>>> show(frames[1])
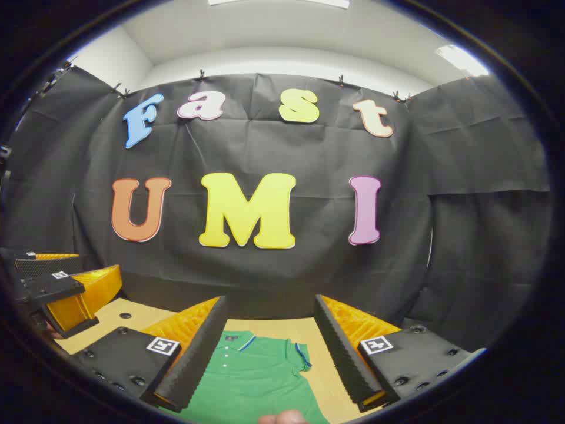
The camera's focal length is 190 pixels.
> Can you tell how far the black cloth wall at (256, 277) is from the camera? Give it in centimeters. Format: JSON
{"result_cm": 63.6}
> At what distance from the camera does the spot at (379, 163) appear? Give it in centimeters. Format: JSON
{"result_cm": 75.4}
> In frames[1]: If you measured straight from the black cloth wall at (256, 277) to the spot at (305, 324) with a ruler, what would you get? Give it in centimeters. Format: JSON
{"result_cm": 29.3}
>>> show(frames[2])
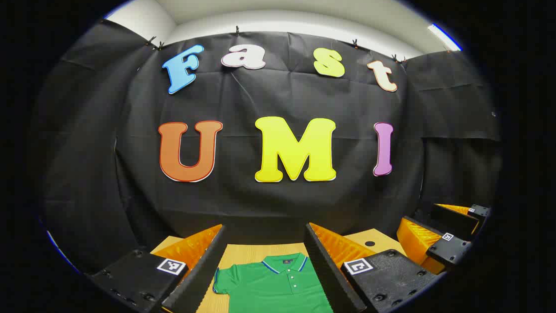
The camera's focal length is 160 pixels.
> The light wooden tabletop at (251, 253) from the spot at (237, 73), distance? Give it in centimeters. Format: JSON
{"result_cm": 90.7}
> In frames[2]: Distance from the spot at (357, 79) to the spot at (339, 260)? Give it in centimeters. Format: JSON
{"result_cm": 91.4}
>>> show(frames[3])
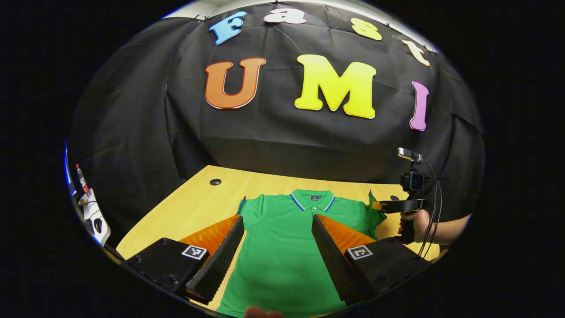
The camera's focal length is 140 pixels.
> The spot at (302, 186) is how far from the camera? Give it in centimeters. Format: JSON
{"result_cm": 57.9}
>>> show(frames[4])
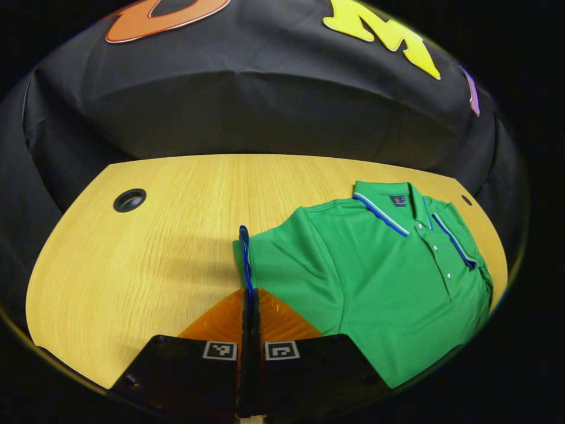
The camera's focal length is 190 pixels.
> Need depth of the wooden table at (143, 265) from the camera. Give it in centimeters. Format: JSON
{"result_cm": 13.0}
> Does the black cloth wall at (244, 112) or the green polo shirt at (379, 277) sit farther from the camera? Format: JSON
{"result": "black cloth wall"}
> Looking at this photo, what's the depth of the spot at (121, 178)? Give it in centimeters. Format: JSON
{"result_cm": 22.6}
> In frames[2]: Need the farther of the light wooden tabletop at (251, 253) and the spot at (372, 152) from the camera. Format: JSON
{"result": "spot at (372, 152)"}
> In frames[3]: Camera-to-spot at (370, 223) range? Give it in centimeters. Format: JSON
{"result_cm": 33.2}
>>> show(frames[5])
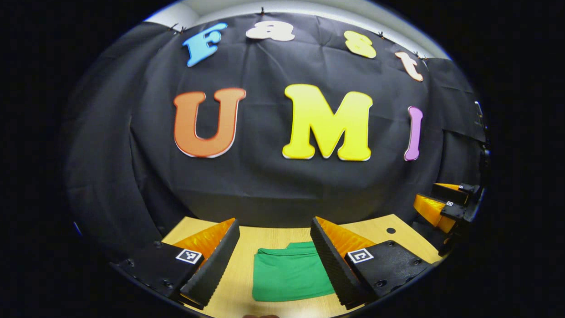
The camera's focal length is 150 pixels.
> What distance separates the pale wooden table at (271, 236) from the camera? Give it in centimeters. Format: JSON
{"result_cm": 47.8}
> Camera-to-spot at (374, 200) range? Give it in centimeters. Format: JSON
{"result_cm": 53.3}
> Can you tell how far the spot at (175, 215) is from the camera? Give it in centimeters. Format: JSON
{"result_cm": 50.9}
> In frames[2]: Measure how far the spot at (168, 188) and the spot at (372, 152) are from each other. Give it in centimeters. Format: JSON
{"result_cm": 93.6}
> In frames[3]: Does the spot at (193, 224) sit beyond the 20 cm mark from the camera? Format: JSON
{"result": true}
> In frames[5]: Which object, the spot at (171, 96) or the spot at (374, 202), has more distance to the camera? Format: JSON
{"result": "spot at (374, 202)"}
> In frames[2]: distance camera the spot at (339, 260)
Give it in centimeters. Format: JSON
{"result_cm": 7.6}
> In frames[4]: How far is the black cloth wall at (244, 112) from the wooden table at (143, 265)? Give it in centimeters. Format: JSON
{"result_cm": 28.9}
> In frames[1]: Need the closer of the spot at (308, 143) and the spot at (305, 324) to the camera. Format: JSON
{"result": "spot at (305, 324)"}
